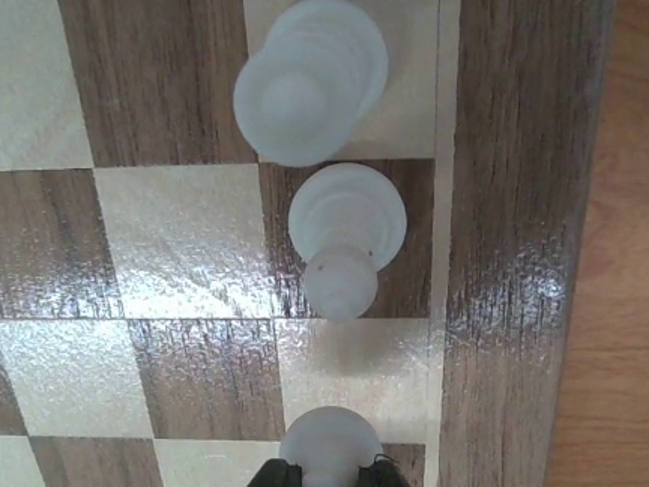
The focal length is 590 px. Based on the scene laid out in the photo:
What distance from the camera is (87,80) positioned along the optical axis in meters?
0.10

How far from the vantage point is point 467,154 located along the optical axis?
0.10 meters

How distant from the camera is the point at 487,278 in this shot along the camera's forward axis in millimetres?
107

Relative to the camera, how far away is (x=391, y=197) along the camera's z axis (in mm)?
97

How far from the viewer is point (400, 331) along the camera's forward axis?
11.3 centimetres

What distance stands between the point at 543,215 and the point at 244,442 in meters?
0.08

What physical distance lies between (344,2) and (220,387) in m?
0.08

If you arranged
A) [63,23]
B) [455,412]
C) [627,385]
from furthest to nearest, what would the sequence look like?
[627,385] → [455,412] → [63,23]

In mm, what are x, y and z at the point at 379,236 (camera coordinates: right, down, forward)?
(9, -1, 93)

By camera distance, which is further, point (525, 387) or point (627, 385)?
point (627, 385)

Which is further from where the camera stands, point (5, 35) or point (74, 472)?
point (74, 472)

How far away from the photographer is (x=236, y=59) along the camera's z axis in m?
0.10

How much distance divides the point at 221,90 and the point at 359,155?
2.5cm

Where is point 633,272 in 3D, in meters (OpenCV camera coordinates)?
(0.069, 0.007, 0.129)

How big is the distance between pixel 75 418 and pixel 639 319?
13.0cm

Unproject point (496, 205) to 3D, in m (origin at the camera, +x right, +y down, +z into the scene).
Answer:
(0.030, -0.006, 0.101)

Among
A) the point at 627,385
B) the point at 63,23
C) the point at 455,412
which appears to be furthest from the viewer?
the point at 627,385

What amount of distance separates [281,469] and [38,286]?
6.6 centimetres

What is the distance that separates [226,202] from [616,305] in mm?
91

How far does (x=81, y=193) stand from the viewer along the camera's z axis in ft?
0.35

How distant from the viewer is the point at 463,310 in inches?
4.31

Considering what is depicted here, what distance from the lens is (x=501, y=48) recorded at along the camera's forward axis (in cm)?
9.2

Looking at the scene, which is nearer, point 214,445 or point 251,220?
point 251,220
